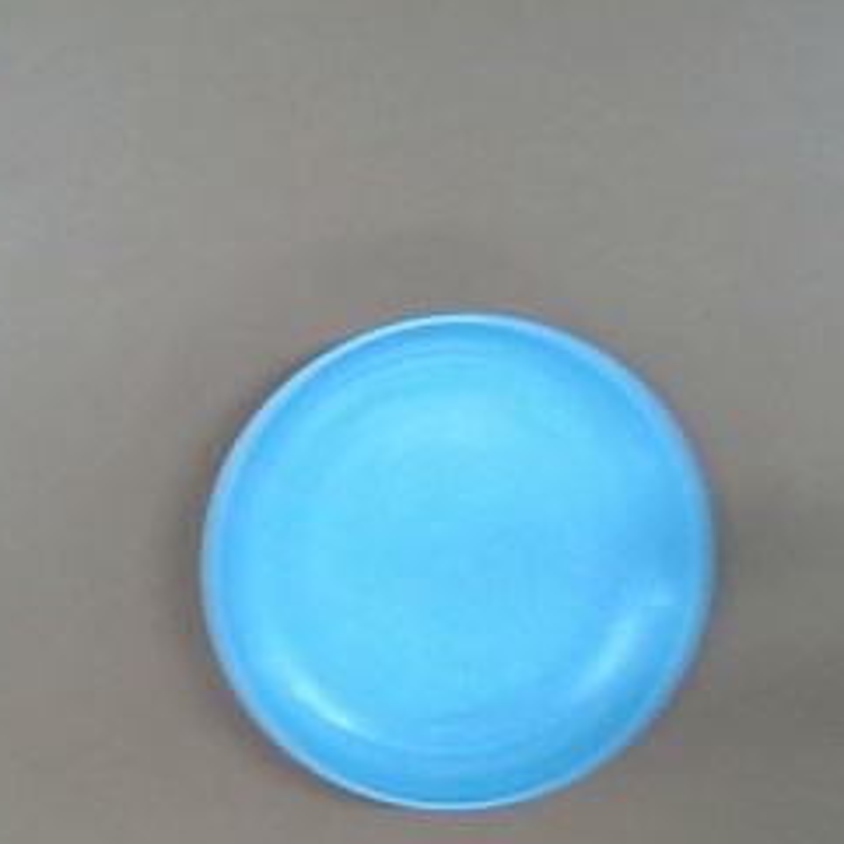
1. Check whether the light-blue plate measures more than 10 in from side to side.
No.
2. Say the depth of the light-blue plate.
21.6 in.
